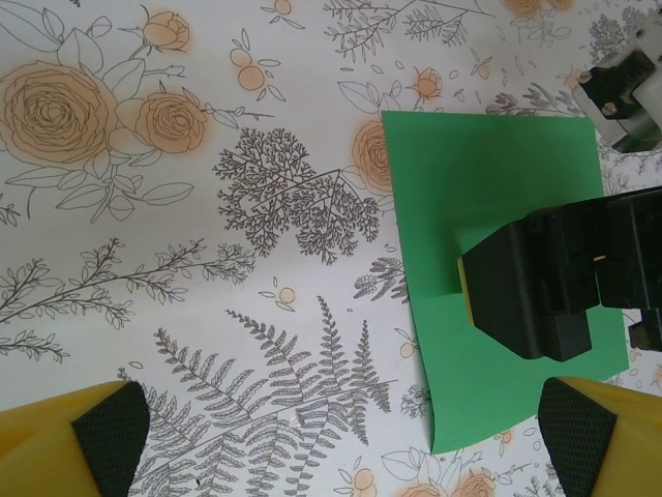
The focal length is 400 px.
alignment move for the green paper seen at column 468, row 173? (in cm) Just the number. Positive means right and up.

7.8, 0.7

Along the gripper's pointing direction, would the green paper lie beyond a 39 cm advance? Yes or no?

No

